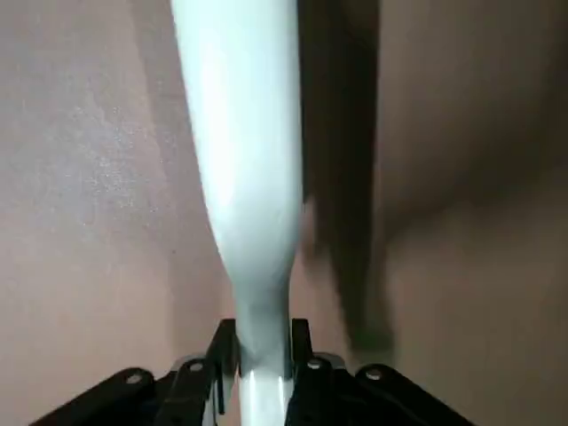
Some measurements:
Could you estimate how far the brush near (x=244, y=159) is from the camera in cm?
Estimated at 11 cm.
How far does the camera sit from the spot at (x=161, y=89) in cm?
Looks like 17 cm.
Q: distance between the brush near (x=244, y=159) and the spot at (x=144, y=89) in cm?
About 9 cm apart.
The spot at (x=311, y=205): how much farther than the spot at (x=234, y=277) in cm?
Around 6 cm deeper.
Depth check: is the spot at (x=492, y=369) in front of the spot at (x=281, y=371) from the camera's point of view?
no
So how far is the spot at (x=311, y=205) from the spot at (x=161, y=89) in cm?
Approximately 10 cm.
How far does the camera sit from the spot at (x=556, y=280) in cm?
The spot at (x=556, y=280) sits about 19 cm away.
